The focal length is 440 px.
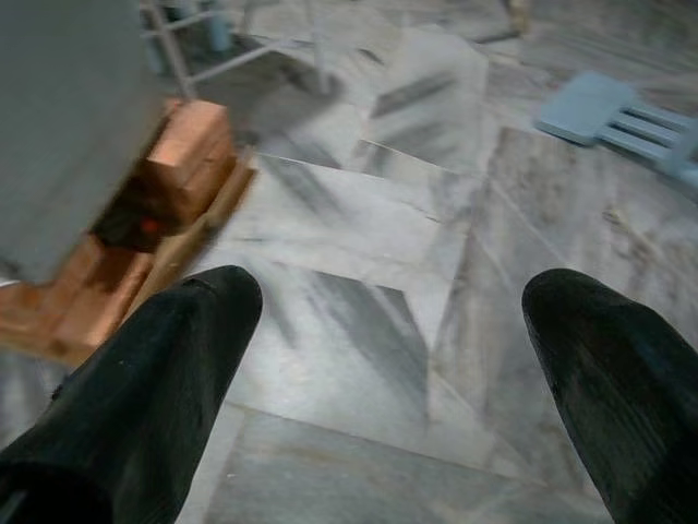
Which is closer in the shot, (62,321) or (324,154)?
(62,321)

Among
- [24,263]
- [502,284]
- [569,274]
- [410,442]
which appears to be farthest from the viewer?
[502,284]

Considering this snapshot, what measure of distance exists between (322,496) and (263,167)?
75.2cm

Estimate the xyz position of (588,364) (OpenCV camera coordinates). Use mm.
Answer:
(40, 18, 75)

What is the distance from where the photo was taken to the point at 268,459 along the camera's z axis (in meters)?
0.746

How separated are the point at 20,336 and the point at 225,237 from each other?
41.2cm

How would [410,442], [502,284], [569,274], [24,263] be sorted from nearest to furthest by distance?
[569,274] < [24,263] < [410,442] < [502,284]

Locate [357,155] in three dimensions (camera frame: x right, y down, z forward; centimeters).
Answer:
(1.8, -26.8, 115.9)

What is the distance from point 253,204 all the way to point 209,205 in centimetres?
10.6

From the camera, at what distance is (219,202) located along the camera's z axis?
0.975 meters

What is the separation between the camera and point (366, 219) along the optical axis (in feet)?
3.398

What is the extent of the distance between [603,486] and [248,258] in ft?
3.040

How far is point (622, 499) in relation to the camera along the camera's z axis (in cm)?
6.9

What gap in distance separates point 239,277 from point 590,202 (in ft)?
3.905

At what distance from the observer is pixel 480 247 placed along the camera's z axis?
1.008 m

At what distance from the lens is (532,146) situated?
1216 millimetres

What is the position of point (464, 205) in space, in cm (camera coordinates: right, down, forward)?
(27.5, -12.8, 107.7)

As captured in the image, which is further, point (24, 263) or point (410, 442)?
point (410, 442)

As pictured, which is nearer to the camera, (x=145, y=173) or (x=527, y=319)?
(x=527, y=319)

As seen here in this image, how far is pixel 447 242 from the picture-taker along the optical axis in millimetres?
1009

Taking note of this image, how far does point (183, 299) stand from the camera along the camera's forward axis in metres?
0.073

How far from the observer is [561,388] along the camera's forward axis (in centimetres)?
8.6
